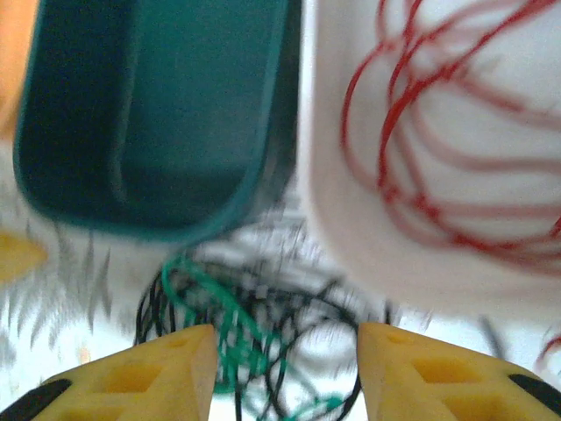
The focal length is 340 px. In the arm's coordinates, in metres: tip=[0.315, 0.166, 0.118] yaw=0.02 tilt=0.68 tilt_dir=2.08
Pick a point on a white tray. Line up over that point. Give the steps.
White tray: at (387, 263)
Where the gripper would land: (352, 300)
Offset right in the image ≈ 0.019 m
Offset up in the image ≈ 0.020 m
Image right, in the arm's axes = (cos(yaw), sin(yaw)) = (cos(0.02), sin(0.02)) = (1.000, 0.020)
Image up, in the arm's axes = (-sin(yaw), cos(yaw)) = (-0.020, 1.000)
Move = offset right × image right + offset up × image up = 0.019 × (1.000, 0.020) + 0.020 × (-0.020, 1.000) = (0.019, 0.020) m
Target = tip + move = (0.315, 0.166) + (0.019, 0.020) = (0.334, 0.186) m
Length of the move = √(0.019² + 0.020²) = 0.028 m
Lined up already (within 0.02 m)? 0.028 ≥ 0.02, so no
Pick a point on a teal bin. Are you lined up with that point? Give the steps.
Teal bin: at (156, 131)
Where the gripper would land: (352, 300)
Offset right in the image ≈ -0.133 m
Offset up in the image ≈ 0.116 m
Image right, in the arm's axes = (cos(yaw), sin(yaw)) = (cos(0.02), sin(0.02)) = (1.000, 0.020)
Image up, in the arm's axes = (-sin(yaw), cos(yaw)) = (-0.020, 1.000)
Move = offset right × image right + offset up × image up = -0.133 × (1.000, 0.020) + 0.116 × (-0.020, 1.000) = (-0.135, 0.113) m
Target = tip + move = (0.315, 0.166) + (-0.135, 0.113) = (0.180, 0.279) m
Length of the move = √((-0.135)² + 0.113²) = 0.176 m
Lined up (within 0.02 m)? 0.176 ≥ 0.02, so no
